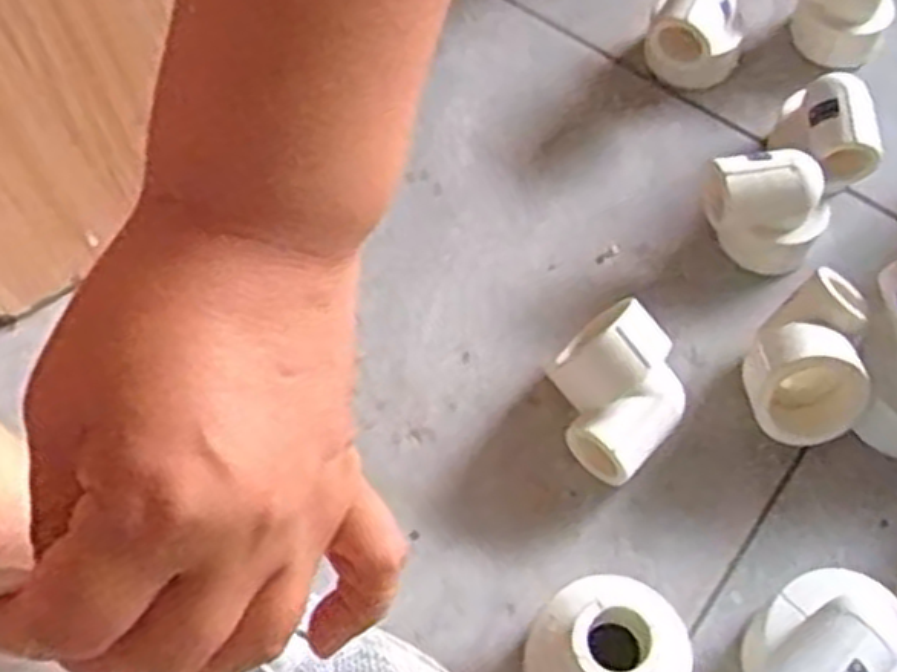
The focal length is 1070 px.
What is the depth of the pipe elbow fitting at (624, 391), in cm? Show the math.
Edges: (670, 340), (566, 444)
Actual size ≈ 6.5 cm
Apparent size = √((670 − 566)² + (444 − 340)²) = 147 px
Depth = focal length × actual size / apparent size = 1070 × 6.5 / 147 = 47.3 cm
